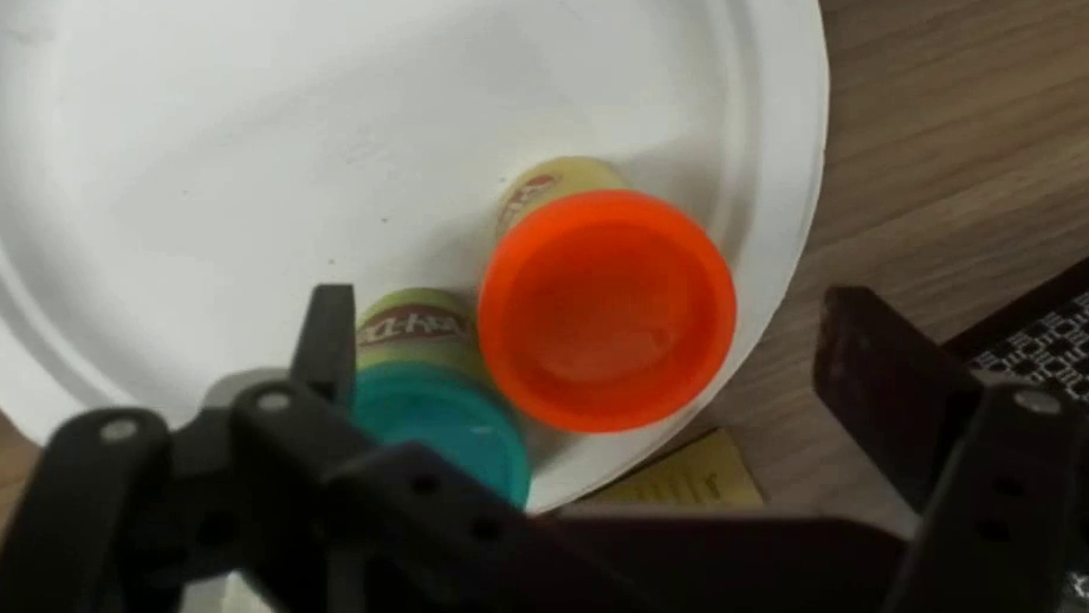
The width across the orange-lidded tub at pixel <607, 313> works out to 0.050 m.
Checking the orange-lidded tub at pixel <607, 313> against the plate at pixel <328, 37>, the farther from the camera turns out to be the plate.
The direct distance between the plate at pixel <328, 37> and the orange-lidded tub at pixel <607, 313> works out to 0.091 m.
